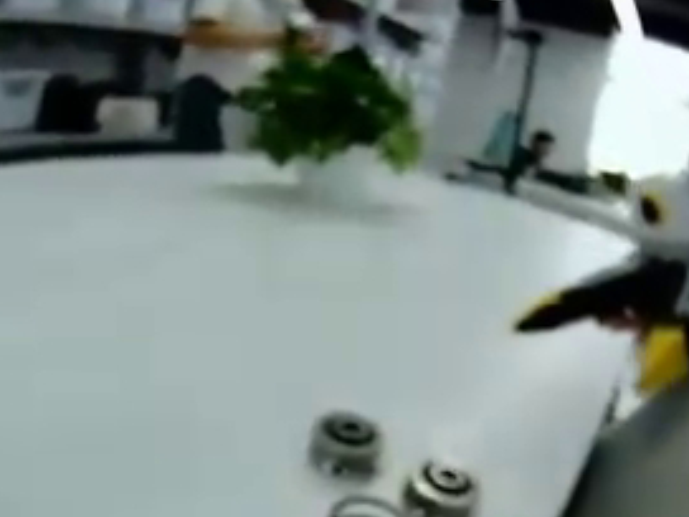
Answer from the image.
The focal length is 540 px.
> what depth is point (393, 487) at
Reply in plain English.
Roughly 281 mm.
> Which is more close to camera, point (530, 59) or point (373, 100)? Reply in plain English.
Point (373, 100) is closer.
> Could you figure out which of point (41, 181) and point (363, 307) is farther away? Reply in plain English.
Looks like point (41, 181).
